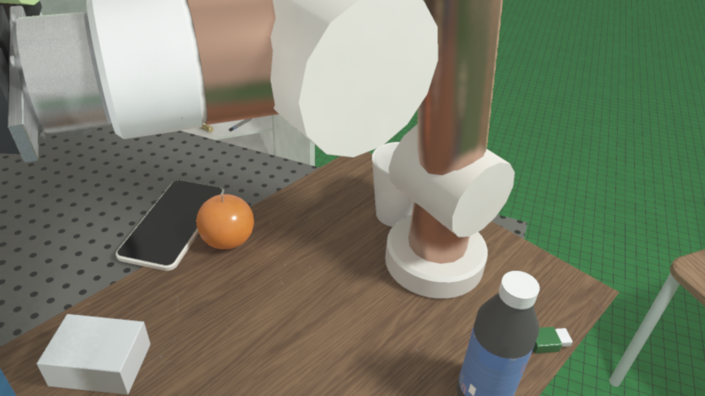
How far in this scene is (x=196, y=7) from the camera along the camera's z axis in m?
0.27

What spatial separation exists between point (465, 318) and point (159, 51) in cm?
47.4

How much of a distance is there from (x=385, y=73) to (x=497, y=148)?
2.27 meters

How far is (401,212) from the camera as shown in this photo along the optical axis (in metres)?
0.72

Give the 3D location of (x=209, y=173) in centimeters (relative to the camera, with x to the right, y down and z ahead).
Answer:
(-20.8, -3.6, 82.4)

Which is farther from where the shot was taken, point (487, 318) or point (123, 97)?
point (487, 318)

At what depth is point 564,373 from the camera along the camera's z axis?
5.229 ft

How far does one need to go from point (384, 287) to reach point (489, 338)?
202mm

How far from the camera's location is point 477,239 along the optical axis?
683mm

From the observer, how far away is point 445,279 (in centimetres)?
63.2

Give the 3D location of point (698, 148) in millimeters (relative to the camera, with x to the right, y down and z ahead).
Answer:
(1550, -220, 2543)

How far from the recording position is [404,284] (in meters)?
0.66

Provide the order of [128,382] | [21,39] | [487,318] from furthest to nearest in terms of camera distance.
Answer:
[128,382] → [487,318] → [21,39]

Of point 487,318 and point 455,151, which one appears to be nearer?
point 487,318

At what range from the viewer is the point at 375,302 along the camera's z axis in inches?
25.41

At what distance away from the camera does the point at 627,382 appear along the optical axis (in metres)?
1.58

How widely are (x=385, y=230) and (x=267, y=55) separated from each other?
1.584ft

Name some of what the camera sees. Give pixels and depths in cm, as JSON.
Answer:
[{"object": "bottle", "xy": [501, 339], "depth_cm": 47.2}, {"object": "box", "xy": [95, 354], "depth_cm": 53.1}, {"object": "plug", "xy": [551, 340], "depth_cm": 59.7}, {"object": "phone", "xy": [167, 227], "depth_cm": 71.5}]
